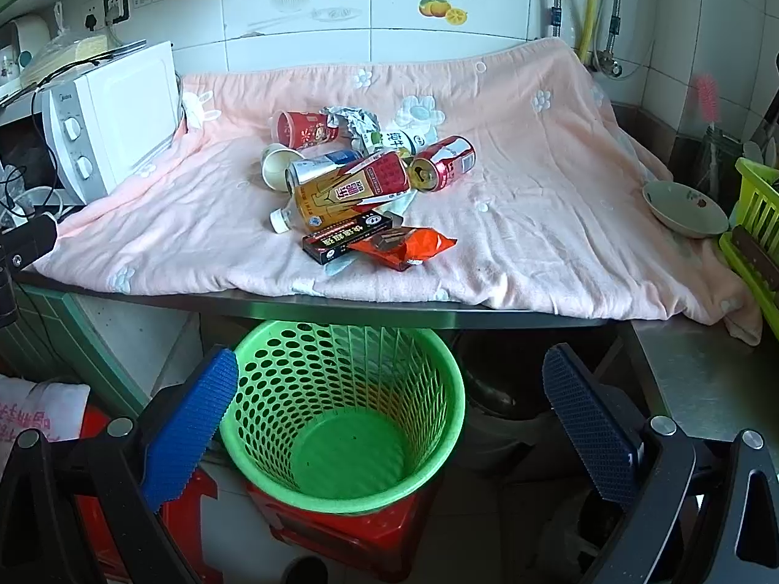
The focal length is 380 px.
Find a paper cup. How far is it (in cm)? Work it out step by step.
Location: (281, 162)
Opposite edges: (269, 187), (286, 148)
Apparent span = sqrt((286 - 269)^2 + (187 - 148)^2) = 43 px
Real span: about 6.6 cm
Distance from the camera = focal length * real span / apparent span = 380 * 6.6 / 43 = 58.3 cm
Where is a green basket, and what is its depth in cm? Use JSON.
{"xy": [342, 417], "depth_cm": 58.9}
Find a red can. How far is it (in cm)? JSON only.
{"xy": [444, 163], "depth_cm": 54.8}
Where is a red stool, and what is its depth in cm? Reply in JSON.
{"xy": [352, 524], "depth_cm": 44.7}
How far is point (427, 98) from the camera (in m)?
0.73
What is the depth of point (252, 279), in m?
0.39
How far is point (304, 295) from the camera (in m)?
0.40
